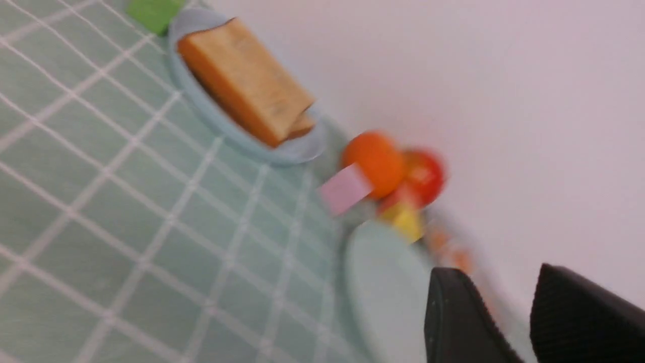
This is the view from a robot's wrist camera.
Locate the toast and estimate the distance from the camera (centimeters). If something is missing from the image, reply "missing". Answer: column 245, row 78, 40.9 cm
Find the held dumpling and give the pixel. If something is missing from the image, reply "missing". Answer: missing
